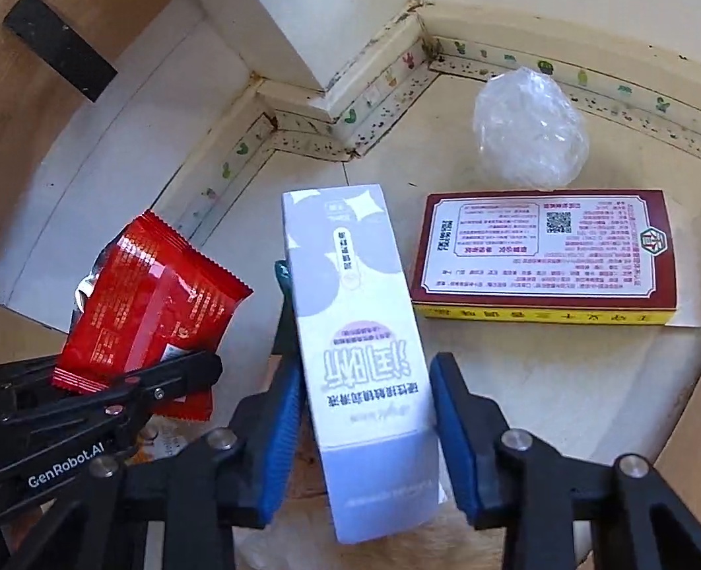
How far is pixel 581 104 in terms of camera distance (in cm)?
20.0

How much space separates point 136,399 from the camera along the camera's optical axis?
0.14m

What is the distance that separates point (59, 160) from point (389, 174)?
22.6 cm

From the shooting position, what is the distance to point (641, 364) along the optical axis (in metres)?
0.14

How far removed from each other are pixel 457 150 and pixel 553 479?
20.5cm

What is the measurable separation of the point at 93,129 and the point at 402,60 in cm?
22.3

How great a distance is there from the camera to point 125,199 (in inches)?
10.51

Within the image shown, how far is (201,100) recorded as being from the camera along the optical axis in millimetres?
271

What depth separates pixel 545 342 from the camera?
0.561ft

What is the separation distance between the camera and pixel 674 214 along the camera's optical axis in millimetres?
156

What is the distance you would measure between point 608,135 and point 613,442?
166 mm

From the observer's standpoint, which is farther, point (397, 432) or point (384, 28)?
point (384, 28)

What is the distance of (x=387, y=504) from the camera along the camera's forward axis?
0.10 meters

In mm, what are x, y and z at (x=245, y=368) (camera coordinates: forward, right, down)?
(241, -65, 52)

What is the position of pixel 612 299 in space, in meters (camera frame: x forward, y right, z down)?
(0.138, 0.105, 0.008)

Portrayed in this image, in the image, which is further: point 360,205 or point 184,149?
point 184,149

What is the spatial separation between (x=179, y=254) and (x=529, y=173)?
0.557 ft

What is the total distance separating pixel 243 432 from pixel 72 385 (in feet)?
0.41

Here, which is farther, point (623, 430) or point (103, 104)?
point (103, 104)

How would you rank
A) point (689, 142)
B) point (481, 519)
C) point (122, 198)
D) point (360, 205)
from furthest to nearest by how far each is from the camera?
point (122, 198)
point (689, 142)
point (360, 205)
point (481, 519)

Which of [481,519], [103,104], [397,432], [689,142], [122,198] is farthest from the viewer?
[122,198]

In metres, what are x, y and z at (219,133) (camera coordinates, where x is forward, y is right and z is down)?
(0.287, -0.103, -0.116)

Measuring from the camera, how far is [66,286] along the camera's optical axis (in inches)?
10.25
